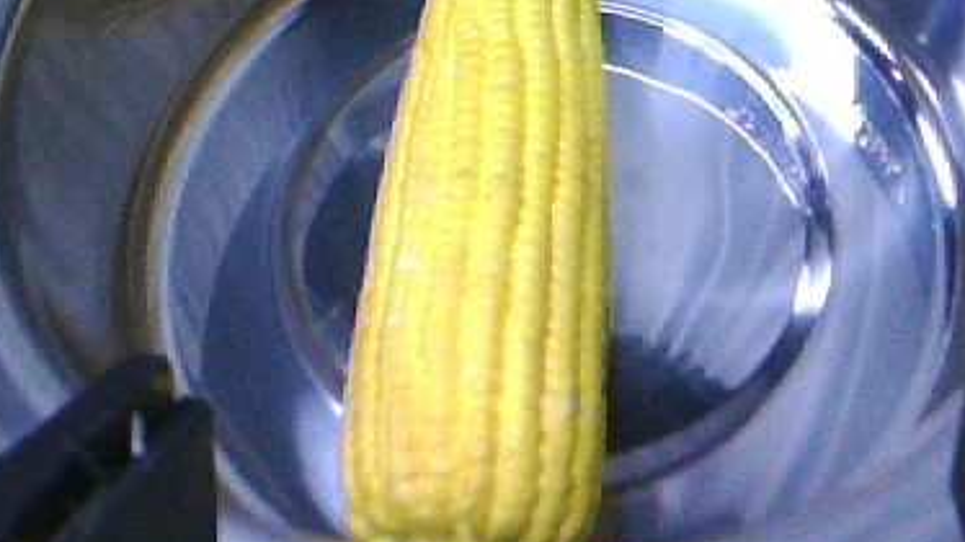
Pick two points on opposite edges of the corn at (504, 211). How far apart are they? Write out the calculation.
Real span: about 4.4 cm
Edge pixels: (377, 209), (604, 214)
Span in the image = sqrt((604 - 377)^2 + (214 - 209)^2) = 227 px
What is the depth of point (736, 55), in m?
0.323
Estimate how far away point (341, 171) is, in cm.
32.4
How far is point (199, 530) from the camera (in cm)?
11.3
